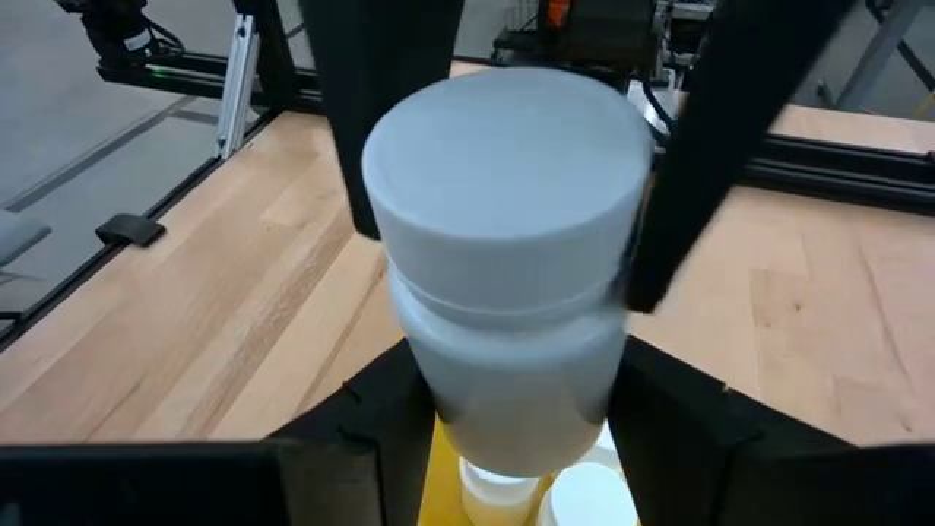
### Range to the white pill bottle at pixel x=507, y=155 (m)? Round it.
Roughly 0.06 metres.

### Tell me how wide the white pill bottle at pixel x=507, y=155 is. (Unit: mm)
Roughly 32 millimetres.

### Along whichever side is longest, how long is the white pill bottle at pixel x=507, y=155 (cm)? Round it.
Roughly 7 centimetres.

